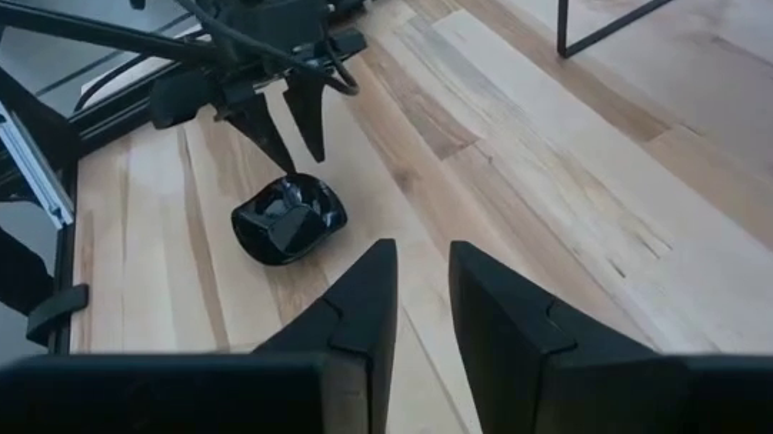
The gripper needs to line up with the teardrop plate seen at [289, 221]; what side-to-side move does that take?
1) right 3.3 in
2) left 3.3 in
2
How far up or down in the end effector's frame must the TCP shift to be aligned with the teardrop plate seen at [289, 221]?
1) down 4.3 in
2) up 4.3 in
1
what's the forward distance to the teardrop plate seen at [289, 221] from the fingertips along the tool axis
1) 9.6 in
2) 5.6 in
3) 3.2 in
1
